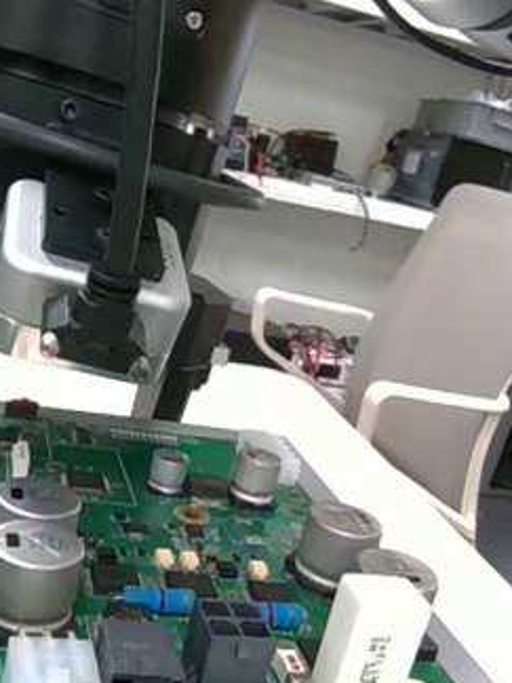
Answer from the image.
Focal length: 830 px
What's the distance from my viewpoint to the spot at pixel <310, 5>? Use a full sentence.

Measured from the camera, the spot at pixel <310, 5> is 284.6 cm away.

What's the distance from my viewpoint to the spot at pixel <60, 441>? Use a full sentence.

Measured from the camera, the spot at pixel <60, 441> is 23.8 cm away.

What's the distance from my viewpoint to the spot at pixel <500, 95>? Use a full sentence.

Measured from the camera, the spot at pixel <500, 95> is 317.7 cm away.

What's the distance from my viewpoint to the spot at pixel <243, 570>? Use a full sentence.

Measured from the camera, the spot at pixel <243, 570> is 18.9 cm away.

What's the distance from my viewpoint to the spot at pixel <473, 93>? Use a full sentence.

Measured from the camera, the spot at pixel <473, 93> is 321.6 cm away.

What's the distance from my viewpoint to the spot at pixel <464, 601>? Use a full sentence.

Measured from the camera, the spot at pixel <464, 601> is 53.3 cm away.

